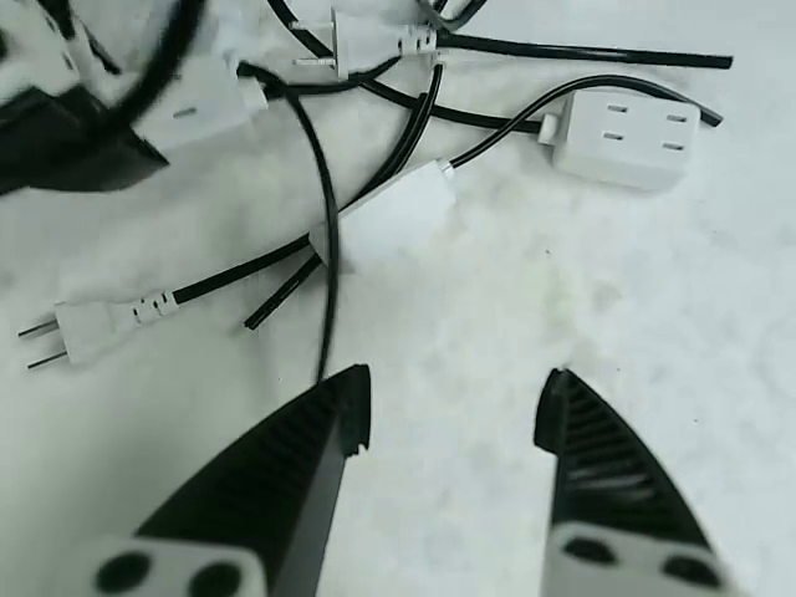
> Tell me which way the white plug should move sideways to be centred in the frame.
Right.
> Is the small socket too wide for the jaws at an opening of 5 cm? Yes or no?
No.
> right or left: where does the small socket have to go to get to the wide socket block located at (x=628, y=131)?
Right.
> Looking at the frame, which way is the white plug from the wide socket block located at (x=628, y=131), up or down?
Down.
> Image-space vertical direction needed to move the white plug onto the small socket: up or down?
Up.
